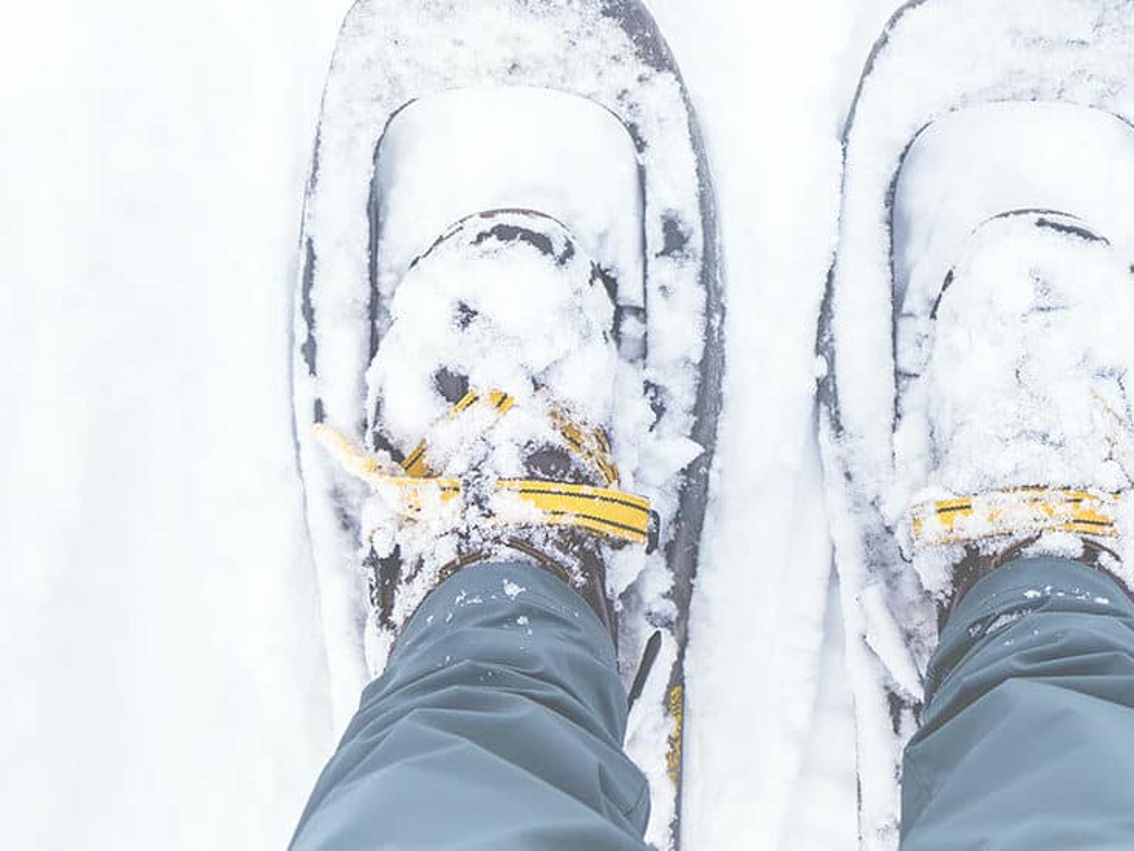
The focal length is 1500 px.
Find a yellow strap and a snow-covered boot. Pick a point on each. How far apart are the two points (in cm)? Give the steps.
Yellow strap: pixel (534, 494), depth ≈ 68.5 cm
Snow-covered boot: pixel (494, 418), depth ≈ 72.6 cm
Gap in the image plane ≈ 4.3 cm
Depth gap = 72.6 - 68.5 = 4.1 cm
Straight-line distance = sqrt(gap in the image plane^2 + depth gap^2) = sqrt(4.3^2 + 4.1^2) = 5.9 cm
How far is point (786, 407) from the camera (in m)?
0.801
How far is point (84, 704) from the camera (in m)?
0.821
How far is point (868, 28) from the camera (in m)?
0.808
